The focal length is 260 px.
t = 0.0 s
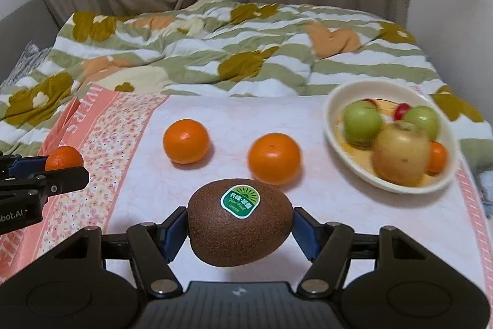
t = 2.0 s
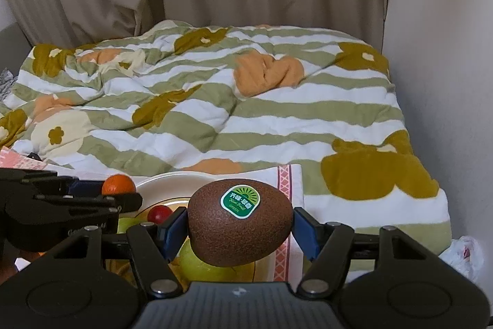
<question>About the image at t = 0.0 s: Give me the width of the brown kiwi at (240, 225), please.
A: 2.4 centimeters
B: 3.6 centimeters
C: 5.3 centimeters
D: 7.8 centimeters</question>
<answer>C: 5.3 centimeters</answer>
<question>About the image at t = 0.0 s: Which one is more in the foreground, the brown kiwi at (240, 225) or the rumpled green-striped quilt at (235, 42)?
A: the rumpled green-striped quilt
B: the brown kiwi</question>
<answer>B: the brown kiwi</answer>
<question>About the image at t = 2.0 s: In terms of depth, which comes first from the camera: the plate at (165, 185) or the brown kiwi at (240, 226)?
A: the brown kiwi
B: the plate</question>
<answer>A: the brown kiwi</answer>
